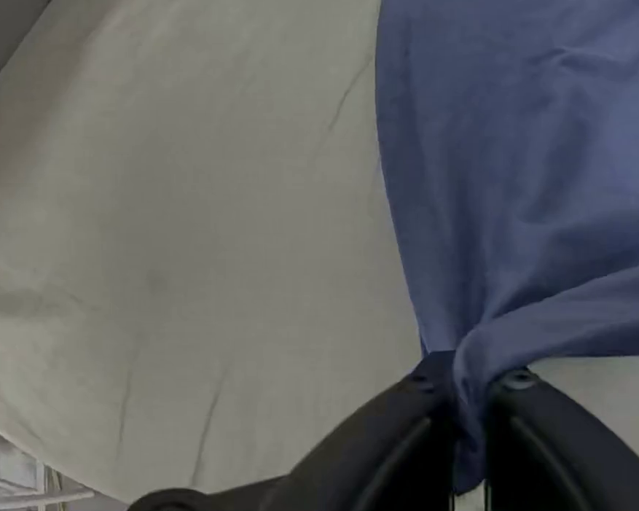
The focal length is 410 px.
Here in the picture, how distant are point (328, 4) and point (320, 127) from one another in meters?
0.117

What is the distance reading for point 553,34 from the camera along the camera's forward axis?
20.9 cm

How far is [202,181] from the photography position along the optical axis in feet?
0.819

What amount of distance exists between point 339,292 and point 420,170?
7.3 cm

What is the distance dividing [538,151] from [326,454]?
17.8cm

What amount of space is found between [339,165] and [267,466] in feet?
0.516

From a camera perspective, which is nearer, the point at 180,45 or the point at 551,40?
the point at 551,40

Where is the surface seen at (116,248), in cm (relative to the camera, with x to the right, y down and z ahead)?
(-13.1, 0.0, 25.5)

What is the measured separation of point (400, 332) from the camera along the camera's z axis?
0.186m

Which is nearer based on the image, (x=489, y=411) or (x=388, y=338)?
(x=489, y=411)

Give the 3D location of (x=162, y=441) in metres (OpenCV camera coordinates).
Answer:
(-0.089, 0.098, 0.207)

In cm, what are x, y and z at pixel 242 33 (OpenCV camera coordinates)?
(-6.9, -16.2, 28.9)

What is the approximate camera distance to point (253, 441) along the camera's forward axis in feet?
0.631

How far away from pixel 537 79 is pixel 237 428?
248 mm

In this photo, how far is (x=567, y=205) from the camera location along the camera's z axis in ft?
0.550

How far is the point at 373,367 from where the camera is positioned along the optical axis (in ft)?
0.607

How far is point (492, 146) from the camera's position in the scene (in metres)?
0.194

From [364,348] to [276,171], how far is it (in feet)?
0.358

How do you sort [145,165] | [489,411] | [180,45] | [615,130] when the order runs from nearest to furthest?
[489,411] < [615,130] < [145,165] < [180,45]

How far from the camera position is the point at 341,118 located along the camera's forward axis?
23.3cm

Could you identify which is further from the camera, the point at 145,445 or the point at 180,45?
the point at 180,45

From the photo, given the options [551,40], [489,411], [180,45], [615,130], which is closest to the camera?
[489,411]

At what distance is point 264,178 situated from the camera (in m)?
0.235
